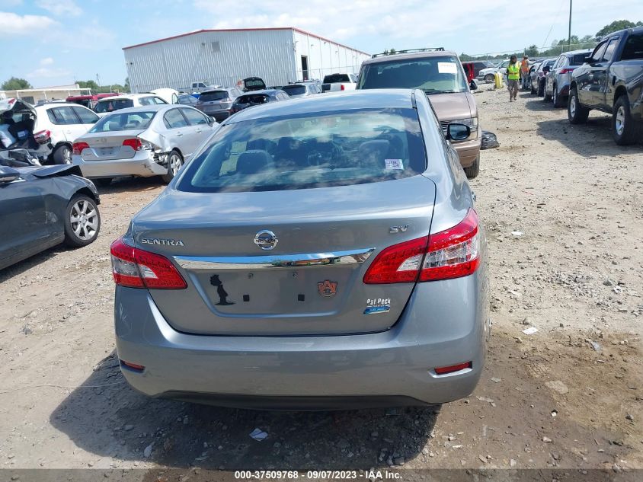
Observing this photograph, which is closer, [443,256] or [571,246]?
[443,256]

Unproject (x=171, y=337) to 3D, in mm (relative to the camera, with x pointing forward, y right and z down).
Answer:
(2485, -696, 450)

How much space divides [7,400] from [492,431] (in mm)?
2980

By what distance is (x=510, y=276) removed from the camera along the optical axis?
183 inches

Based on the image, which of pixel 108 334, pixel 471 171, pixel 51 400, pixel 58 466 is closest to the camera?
pixel 58 466

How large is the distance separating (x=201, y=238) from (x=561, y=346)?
2516 mm

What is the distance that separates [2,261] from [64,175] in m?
1.54

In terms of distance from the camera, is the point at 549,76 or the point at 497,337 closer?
the point at 497,337

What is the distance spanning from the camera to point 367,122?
328 centimetres

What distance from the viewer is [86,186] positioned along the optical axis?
675 centimetres

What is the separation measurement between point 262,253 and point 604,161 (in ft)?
27.9

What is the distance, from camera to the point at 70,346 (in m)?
4.08

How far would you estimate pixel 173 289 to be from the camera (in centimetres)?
245

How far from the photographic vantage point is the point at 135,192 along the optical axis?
10299 mm

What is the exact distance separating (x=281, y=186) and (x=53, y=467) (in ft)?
6.14

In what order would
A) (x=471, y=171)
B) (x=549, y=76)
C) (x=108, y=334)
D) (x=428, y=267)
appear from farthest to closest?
(x=549, y=76) → (x=471, y=171) → (x=108, y=334) → (x=428, y=267)

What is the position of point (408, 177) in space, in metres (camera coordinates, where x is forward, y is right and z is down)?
(2.65, 0.43, -0.32)

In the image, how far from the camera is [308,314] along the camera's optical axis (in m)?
2.34

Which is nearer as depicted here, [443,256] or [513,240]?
[443,256]

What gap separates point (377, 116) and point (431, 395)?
5.73 ft

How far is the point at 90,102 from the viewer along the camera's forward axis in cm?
2765

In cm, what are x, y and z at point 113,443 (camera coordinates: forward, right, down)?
(292, -114, 111)

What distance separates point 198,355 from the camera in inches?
95.4
